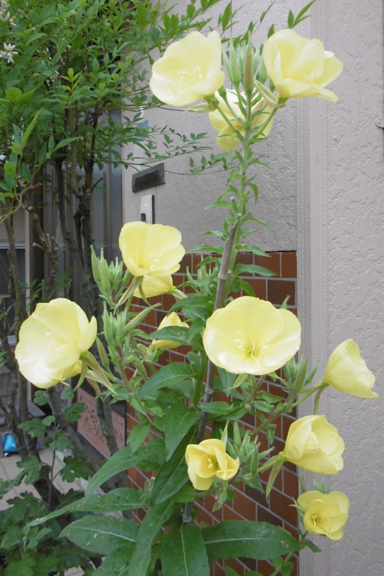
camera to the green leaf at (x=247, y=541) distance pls 560 millimeters
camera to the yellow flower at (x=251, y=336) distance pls 450 millimeters
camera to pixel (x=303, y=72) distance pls 439 millimeters
